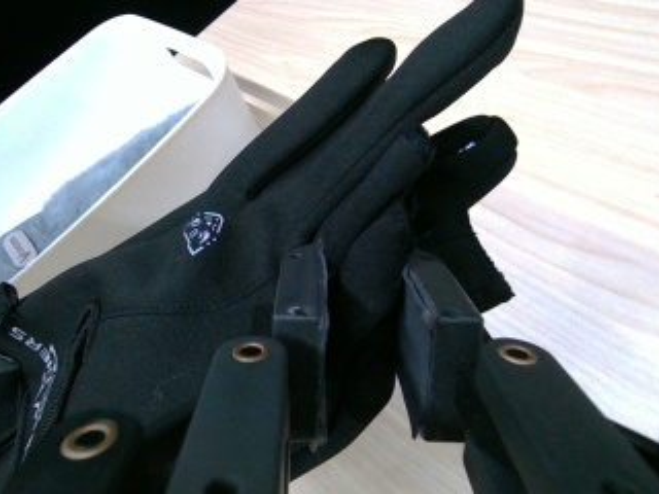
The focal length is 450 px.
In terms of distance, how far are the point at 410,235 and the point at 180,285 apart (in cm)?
6.1

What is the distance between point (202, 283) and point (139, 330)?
0.068 ft

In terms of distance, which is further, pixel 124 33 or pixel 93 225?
pixel 124 33

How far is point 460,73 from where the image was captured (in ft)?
0.30

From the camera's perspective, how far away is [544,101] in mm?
327

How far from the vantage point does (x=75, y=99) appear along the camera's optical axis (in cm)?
41.1

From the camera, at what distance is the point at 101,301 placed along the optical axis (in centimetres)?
12.6

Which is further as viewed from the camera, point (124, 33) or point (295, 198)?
point (124, 33)

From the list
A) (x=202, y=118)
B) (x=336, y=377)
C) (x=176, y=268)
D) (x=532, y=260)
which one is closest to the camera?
(x=336, y=377)

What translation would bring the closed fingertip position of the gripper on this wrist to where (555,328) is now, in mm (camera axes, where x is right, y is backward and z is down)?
(117, -134, 38)

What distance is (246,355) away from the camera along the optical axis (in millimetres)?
69

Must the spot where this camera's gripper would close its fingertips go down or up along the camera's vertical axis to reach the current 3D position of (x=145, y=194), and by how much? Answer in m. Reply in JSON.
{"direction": "up", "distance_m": 0.041}

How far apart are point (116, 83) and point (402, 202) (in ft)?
1.41

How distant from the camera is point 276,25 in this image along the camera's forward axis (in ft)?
1.61

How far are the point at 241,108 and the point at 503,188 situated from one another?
192 millimetres

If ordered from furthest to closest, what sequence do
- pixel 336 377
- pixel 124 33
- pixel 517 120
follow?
1. pixel 124 33
2. pixel 517 120
3. pixel 336 377

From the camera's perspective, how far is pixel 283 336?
0.238ft

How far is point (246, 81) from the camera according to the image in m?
0.45

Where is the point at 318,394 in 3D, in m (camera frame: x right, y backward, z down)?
(-0.002, -0.074, 0.024)

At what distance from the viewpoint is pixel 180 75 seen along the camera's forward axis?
41.1 centimetres

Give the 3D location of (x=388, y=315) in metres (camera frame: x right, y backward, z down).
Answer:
(0.012, -0.090, 0.014)

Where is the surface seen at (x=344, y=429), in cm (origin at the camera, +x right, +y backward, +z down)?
(0.3, -9.5, 3.9)

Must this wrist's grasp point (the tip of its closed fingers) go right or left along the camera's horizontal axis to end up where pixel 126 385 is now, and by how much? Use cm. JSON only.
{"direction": "left", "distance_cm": 5.2}

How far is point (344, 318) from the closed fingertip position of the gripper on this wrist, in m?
0.03

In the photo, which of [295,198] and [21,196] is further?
[21,196]

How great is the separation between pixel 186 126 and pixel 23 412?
7.75 inches

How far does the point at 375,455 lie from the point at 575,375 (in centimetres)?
11.1
